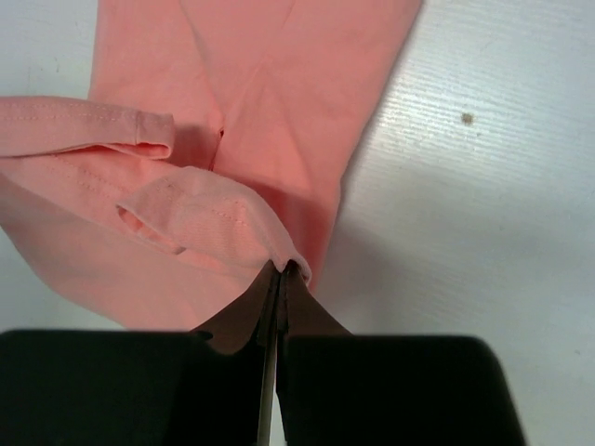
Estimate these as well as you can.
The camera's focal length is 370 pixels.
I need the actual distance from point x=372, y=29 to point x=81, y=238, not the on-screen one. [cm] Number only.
23.6

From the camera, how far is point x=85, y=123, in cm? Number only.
18.2

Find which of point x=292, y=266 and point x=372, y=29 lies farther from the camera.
point x=372, y=29

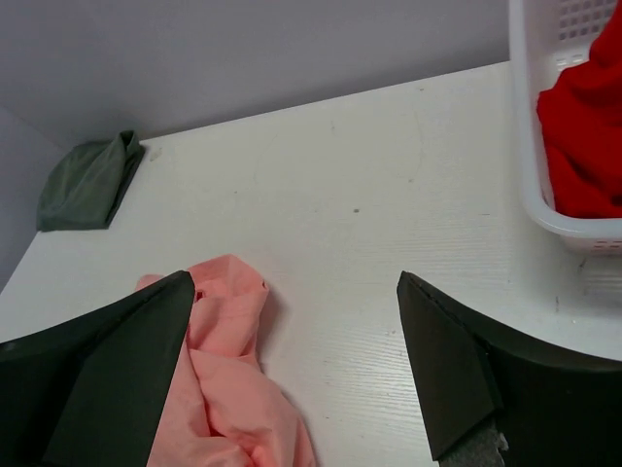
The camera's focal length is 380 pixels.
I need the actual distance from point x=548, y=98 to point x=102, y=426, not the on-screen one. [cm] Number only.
39.1

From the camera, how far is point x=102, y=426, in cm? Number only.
8.5

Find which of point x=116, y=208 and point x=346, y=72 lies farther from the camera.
point x=116, y=208

